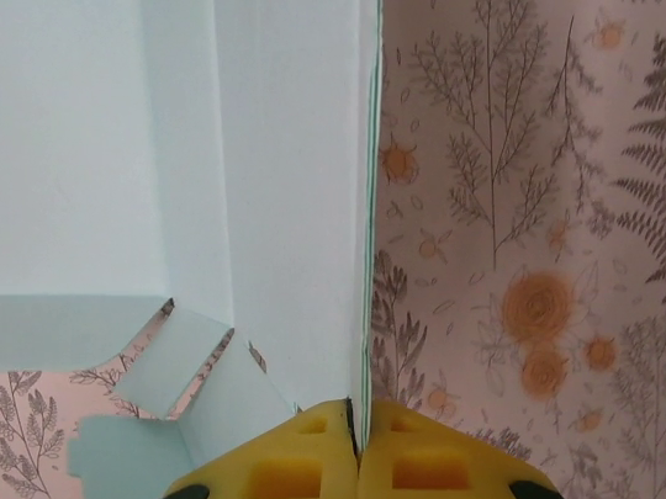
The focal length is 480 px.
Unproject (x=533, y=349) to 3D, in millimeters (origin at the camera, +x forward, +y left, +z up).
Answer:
(280, -119, -59)

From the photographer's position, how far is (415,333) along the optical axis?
0.27 metres

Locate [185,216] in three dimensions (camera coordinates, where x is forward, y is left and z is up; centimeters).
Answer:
(21.0, 6.3, 1.4)

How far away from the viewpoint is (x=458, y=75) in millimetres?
241

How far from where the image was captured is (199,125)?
197mm

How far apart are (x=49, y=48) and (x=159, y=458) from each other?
0.19 m

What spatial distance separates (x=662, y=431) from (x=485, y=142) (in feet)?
0.76

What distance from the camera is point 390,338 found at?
26.5 centimetres

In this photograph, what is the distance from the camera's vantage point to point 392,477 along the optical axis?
6.6cm

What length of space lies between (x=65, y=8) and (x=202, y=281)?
12.3 centimetres

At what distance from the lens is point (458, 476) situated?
70 millimetres

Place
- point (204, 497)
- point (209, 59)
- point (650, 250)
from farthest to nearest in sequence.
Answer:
1. point (650, 250)
2. point (209, 59)
3. point (204, 497)

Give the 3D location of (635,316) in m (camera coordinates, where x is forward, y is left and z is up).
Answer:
(0.287, -0.186, -0.041)

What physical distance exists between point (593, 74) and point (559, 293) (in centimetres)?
12.3

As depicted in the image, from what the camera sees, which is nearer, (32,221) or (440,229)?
(32,221)

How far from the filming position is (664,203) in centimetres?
27.4

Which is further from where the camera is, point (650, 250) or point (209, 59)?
point (650, 250)

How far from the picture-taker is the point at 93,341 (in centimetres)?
22.0

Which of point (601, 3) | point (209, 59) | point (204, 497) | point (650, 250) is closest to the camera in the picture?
point (204, 497)

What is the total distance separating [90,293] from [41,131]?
0.238ft

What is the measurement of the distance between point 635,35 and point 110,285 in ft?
0.97

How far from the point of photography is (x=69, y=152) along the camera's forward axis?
20.4 cm

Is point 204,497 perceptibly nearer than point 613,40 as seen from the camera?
Yes
